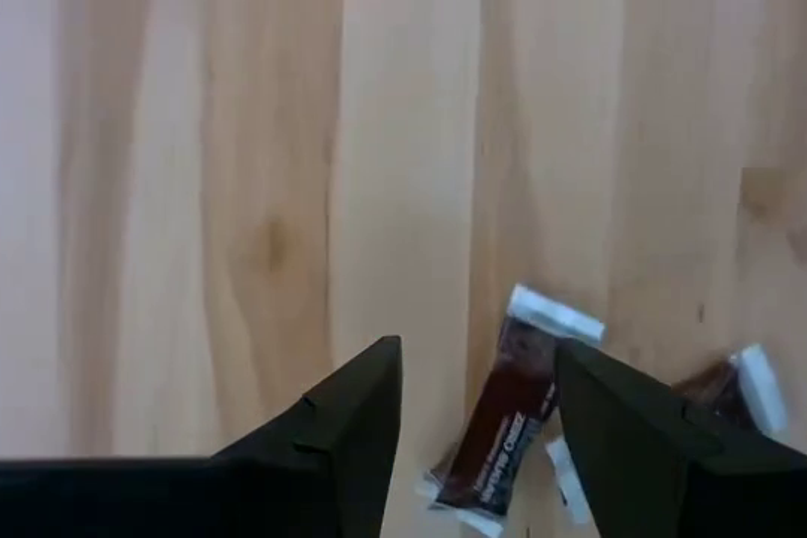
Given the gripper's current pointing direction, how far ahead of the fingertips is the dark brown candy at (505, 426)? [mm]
approx. 28 millimetres
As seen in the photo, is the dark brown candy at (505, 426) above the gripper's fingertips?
no
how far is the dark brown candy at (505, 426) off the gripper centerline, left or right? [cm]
1.1 centimetres right
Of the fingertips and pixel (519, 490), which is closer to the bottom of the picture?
pixel (519, 490)
